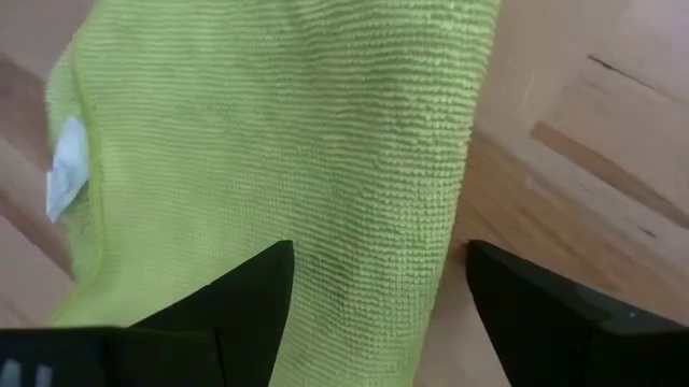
Question: From the camera's view, to reach the white tag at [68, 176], which way must the cloth at [273, 112] travel horizontally?
Answer: left

Question: The cloth at [273, 112] won't move. To reach it, does the white tag go up or down in the image?
Answer: up

